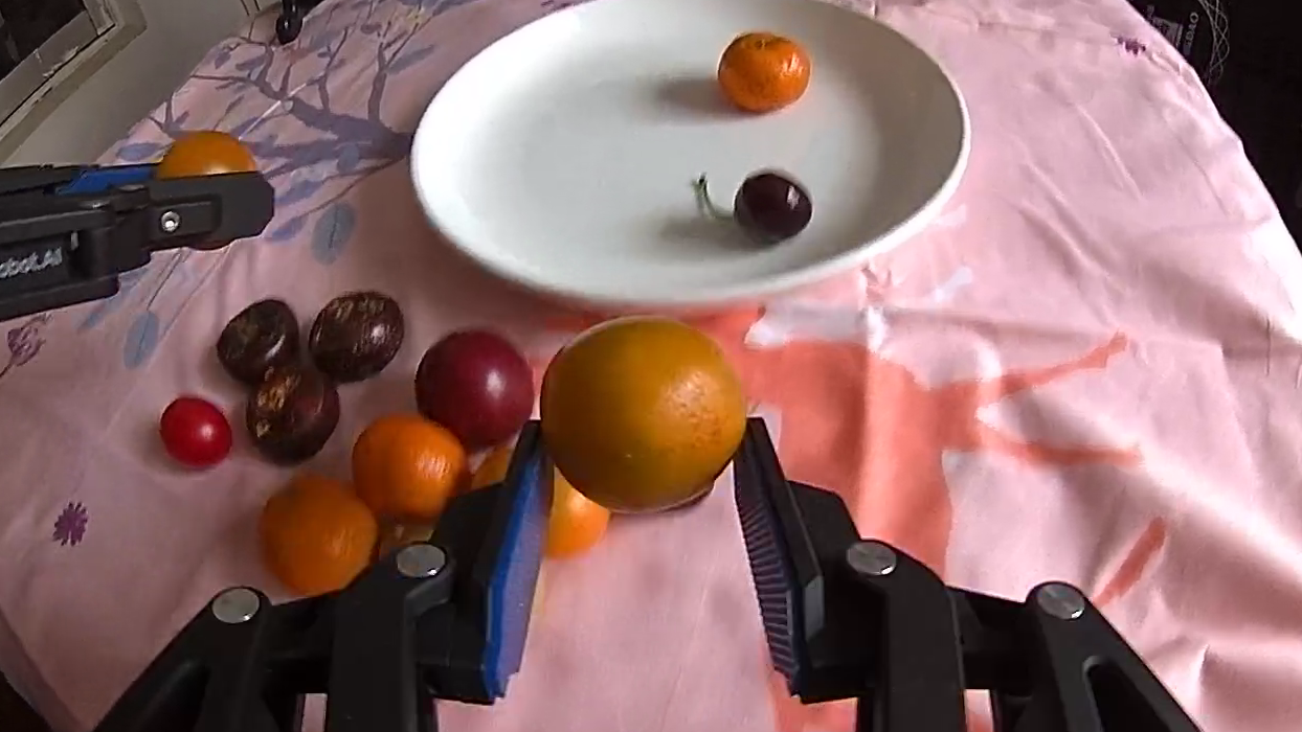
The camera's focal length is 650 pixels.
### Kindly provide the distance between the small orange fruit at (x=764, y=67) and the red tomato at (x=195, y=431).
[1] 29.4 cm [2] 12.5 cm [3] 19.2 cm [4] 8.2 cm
1

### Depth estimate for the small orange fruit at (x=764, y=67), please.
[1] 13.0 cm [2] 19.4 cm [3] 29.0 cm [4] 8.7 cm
3

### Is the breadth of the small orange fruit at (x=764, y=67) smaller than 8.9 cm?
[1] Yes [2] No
1

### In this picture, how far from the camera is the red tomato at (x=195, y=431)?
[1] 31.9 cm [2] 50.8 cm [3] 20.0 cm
3

